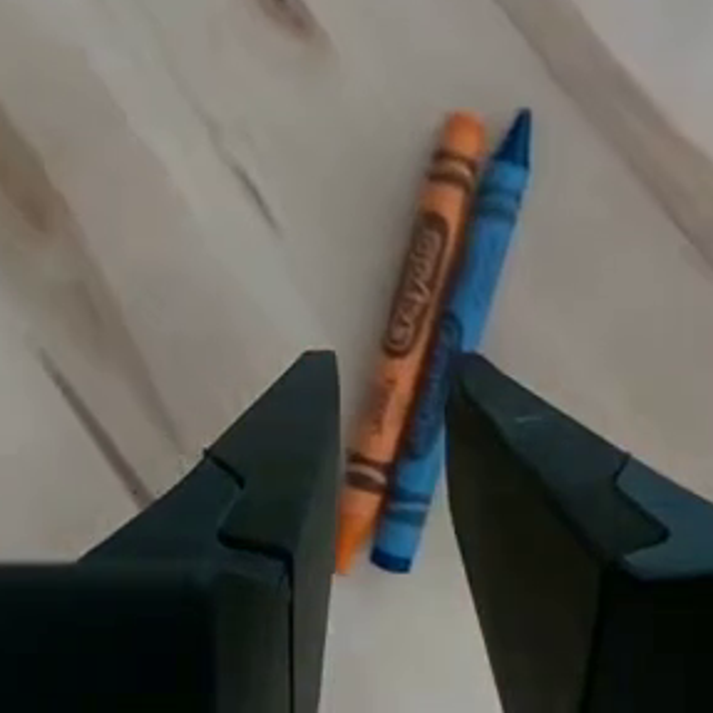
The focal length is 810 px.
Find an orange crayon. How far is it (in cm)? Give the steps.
Pixel: (453, 165)
Opposite edges: (340, 569), (469, 115)
Apparent size = sqrt((469 - 340)^2 + (569 - 115)^2) = 472 px
Actual size: about 9.2 cm
Distance from the camera = focal length * actual size / apparent size = 810 * 9.2 / 472 = 15.8 cm
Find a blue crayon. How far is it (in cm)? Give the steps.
Pixel: (493, 219)
Opposite edges: (387, 570), (524, 111)
Apparent size = sqrt((524 - 387)^2 + (570 - 111)^2) = 479 px
Actual size: about 9.3 cm
Distance from the camera = focal length * actual size / apparent size = 810 * 9.3 / 479 = 15.7 cm
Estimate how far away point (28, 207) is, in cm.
17.0
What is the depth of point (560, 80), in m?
0.163
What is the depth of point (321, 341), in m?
0.164
